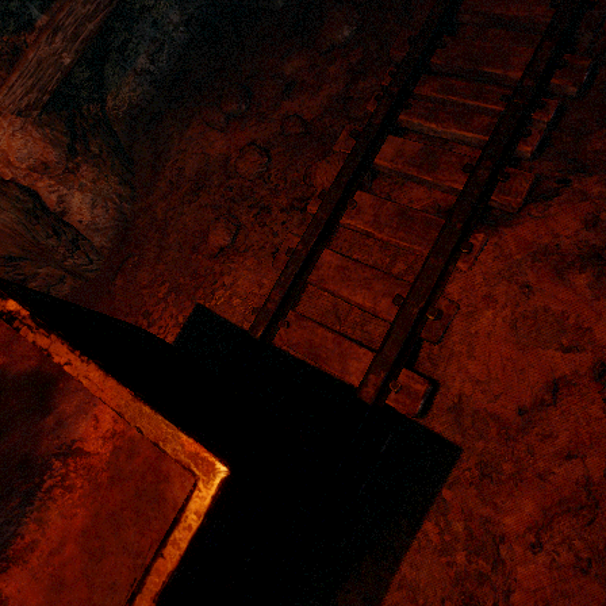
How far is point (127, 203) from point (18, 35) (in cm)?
118

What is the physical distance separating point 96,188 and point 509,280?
2735 mm

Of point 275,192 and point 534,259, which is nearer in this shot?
point 534,259

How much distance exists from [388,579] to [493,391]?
38.8 inches

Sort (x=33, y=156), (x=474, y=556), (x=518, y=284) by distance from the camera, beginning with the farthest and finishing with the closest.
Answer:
(x=33, y=156), (x=518, y=284), (x=474, y=556)

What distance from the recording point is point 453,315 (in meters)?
2.18

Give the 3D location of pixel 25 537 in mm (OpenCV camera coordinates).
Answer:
(-1094, 923, 1776)

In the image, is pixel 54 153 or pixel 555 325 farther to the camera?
pixel 54 153

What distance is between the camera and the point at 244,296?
2631 millimetres

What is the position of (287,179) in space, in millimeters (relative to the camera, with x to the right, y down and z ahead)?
(-101, -857, 2960)

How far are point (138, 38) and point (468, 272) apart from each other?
10.5 ft

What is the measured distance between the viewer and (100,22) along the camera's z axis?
2.81 meters

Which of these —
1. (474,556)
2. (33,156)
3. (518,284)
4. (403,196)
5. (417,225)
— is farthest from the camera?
(33,156)

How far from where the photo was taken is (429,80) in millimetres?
2611

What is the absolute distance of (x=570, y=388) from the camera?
1.99 metres

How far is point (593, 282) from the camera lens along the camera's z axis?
2.02 m

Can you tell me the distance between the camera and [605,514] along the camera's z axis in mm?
1877

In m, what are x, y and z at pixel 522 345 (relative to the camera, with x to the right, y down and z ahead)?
(1.06, 0.20, 2.05)

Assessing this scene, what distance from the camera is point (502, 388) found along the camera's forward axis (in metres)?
2.09

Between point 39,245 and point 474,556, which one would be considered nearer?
point 474,556

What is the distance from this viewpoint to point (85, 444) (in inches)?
71.6

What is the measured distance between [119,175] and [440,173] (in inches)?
90.9

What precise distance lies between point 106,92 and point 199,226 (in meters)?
1.42
